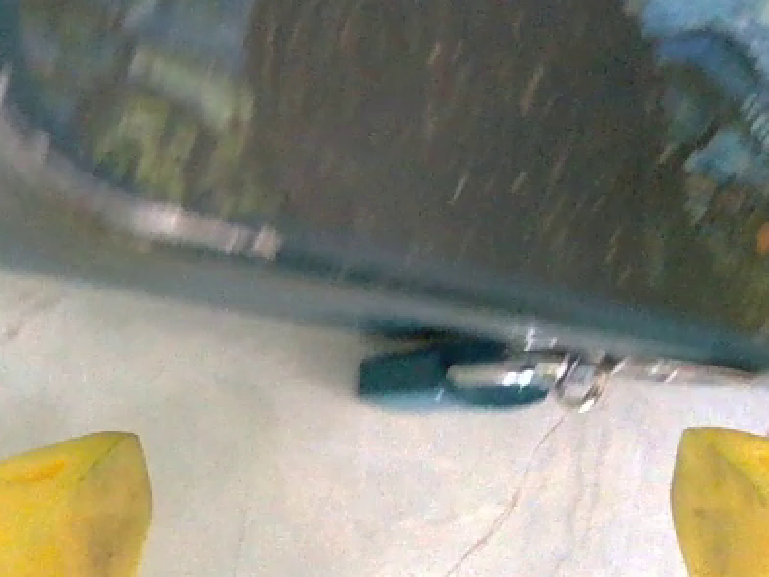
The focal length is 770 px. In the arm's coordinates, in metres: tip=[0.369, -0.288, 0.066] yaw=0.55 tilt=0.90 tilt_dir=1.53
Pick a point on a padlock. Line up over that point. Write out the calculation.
Padlock: at (450, 367)
Where the gripper would land: (253, 447)
Gap right in the image ≈ 0.025 m
Gap up in the image ≈ 0.012 m
Image right, in the arm's axes = (cos(yaw), sin(yaw)) = (cos(0.55), sin(0.55)) = (0.853, 0.523)
Image up, in the arm's axes = (-sin(yaw), cos(yaw)) = (-0.523, 0.853)
Move = gap right × image right + gap up × image up = 0.025 × (0.853, 0.523) + 0.012 × (-0.523, 0.853) = (0.015, 0.023) m
Goal = tip + move = (0.369, -0.288) + (0.015, 0.023) = (0.384, -0.265) m
Length of the move = √(0.015² + 0.023²) = 0.027 m
Lined up already (within 0.02 m)? 0.027 ≥ 0.02, so no
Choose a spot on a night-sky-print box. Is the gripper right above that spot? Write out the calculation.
Night-sky-print box: at (569, 2)
Where the gripper would land: (253, 447)
Gap right in the image ≈ -0.001 m
Gap up in the image ≈ 0.049 m
Image right, in the arm's axes = (cos(yaw), sin(yaw)) = (cos(0.55), sin(0.55)) = (0.853, 0.523)
Image up, in the arm's axes = (-sin(yaw), cos(yaw)) = (-0.523, 0.853)
Move = gap right × image right + gap up × image up = -0.001 × (0.853, 0.523) + 0.049 × (-0.523, 0.853) = (-0.026, 0.041) m
Goal = tip + move = (0.369, -0.288) + (-0.026, 0.041) = (0.343, -0.247) m
Length of the move = √((-0.026)² + 0.041²) = 0.049 m
Lined up (within 0.02 m)? 0.049 ≥ 0.02, so no
